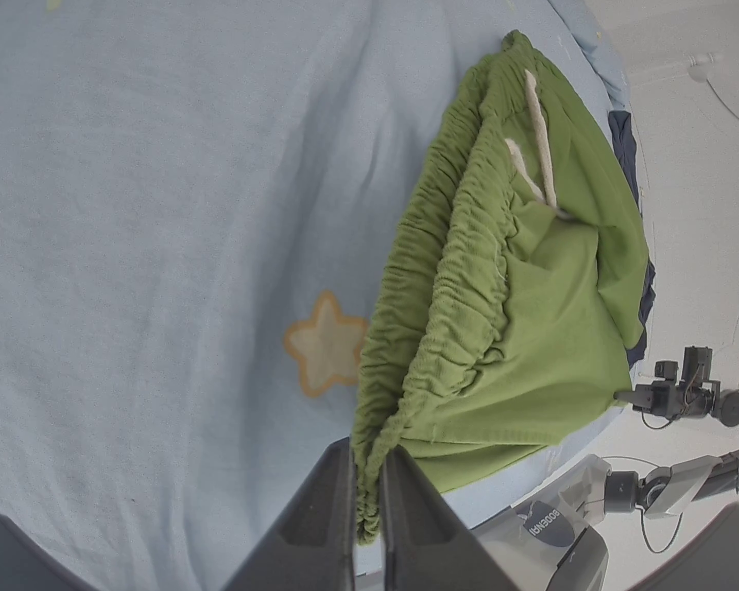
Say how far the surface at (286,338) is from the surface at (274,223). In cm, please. approximately 4.1cm
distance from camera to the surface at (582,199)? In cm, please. approximately 15.6cm
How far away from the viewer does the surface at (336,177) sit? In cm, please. approximately 9.6cm
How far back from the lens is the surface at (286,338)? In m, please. approximately 0.095m
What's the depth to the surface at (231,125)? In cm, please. approximately 7.8cm
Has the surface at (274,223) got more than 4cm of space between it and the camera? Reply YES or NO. YES
